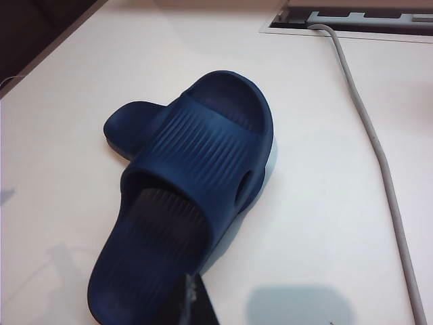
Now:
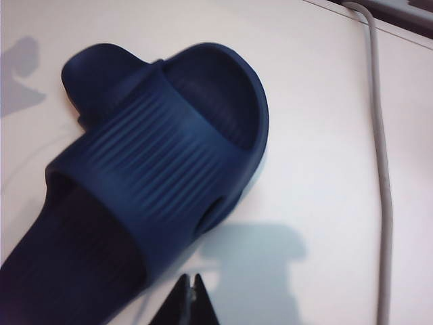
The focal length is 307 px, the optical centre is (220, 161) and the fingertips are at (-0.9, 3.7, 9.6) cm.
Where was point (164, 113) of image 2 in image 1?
[196, 118]
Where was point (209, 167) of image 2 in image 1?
[236, 148]
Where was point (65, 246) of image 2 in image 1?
[142, 237]
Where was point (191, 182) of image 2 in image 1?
[225, 161]
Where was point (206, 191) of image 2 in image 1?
[237, 167]
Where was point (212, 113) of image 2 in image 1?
[229, 115]
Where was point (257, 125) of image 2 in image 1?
[262, 115]
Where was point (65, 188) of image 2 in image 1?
[134, 194]
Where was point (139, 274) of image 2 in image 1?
[203, 240]
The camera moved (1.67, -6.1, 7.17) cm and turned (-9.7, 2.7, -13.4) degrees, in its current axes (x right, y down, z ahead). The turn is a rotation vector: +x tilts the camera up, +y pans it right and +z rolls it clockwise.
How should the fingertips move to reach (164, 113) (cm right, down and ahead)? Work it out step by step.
Same point in image 1: (196, 118)
Lens distortion: small
With the camera's turn undone = (196, 118) rotated by (9.7, -2.7, 13.4) degrees = (198, 57)
Shift in y = 57 - 113 = -56 px
Pixels from centre = 57 - 161 = -104 px
Depth = (focal length * move down - pixels from centre * move ahead) / shift = (307 * (-6.1) - (-104) * 7.17) / (-56) = (-1872.7 - (-745.68)) / (-56) = -1127.02 / (-56) = 20.1 cm
Right of the camera = (x - centre x) * depth / focal length = (164 - 220) * 20.1 / 307 = -3.7 cm
Down from the camera = (y - centre y) * depth / focal length = (113 - 161) * 20.1 / 307 = -3.1 cm
Offset = (right, down, depth) - fingertips = (-3.7, -3.1, 20.1) - (-0.9, 3.7, 9.6) = (-2.8, -6.8, 10.5) cm
If I closed now, would that point be between the fingertips? no
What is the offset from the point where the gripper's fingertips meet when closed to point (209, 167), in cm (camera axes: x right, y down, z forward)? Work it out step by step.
Same point in image 1: (236, 148)
Lens distortion: small
With the camera's turn undone = (236, 148) rotated by (9.7, -2.7, 13.4) degrees = (231, 98)
Shift in y = 98 - 167 = -69 px
Pixels from centre = 98 - 161 = -63 px
Depth = (focal length * move down - pixels from centre * move ahead) / shift = (307 * (-6.1) - (-63) * 7.17) / (-69) = (-1872.7 - (-451.71)) / (-69) = -1420.99 / (-69) = 20.6 cm
Right of the camera = (x - centre x) * depth / focal length = (209 - 220) * 20.6 / 307 = -0.7 cm
Down from the camera = (y - centre y) * depth / focal length = (167 - 161) * 20.6 / 307 = 0.4 cm
Offset = (right, down, depth) - fingertips = (-0.7, 0.4, 20.6) - (-0.9, 3.7, 9.6) = (0.2, -3.3, 11.0) cm
If I closed now, would that point be between the fingertips? no
